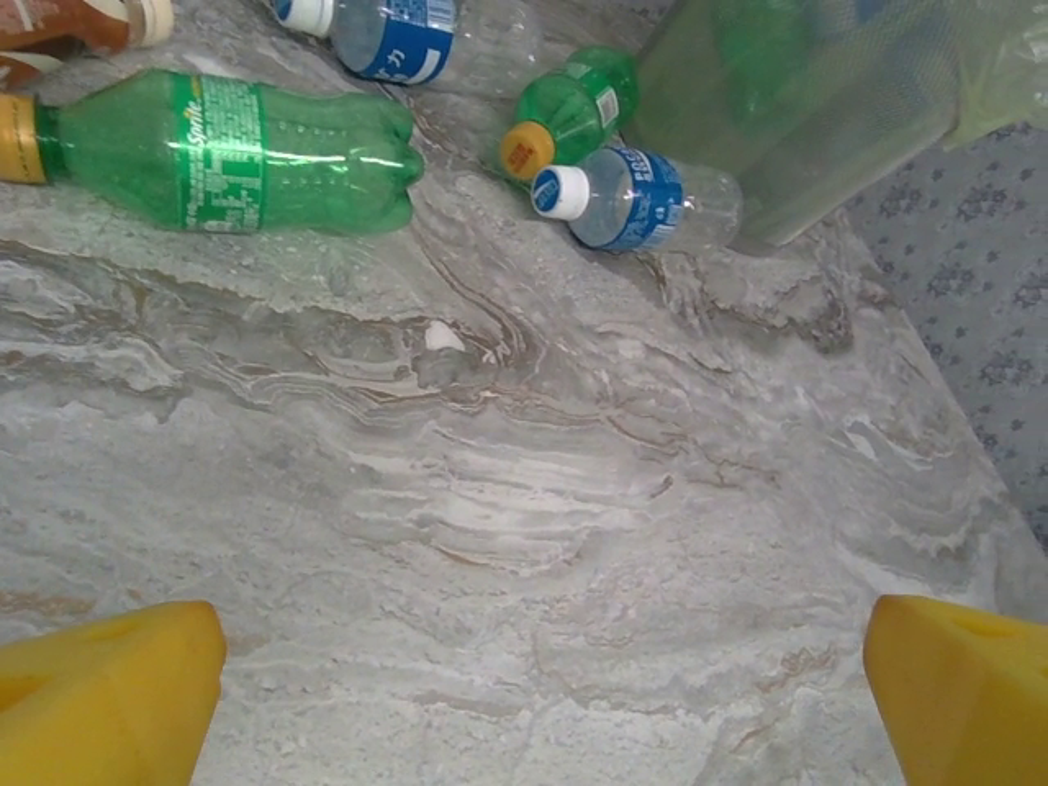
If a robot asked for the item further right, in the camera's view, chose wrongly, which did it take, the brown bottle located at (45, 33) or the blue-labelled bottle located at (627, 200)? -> The brown bottle
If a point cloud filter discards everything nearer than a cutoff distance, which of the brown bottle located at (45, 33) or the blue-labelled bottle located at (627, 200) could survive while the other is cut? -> The blue-labelled bottle
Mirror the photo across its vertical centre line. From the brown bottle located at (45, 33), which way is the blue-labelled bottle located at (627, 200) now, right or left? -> Left
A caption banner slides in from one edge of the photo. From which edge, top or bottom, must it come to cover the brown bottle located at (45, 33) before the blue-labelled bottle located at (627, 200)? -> Top
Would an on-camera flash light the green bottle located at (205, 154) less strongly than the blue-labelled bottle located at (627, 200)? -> No
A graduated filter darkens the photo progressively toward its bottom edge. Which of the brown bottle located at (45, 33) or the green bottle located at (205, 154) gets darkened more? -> The green bottle
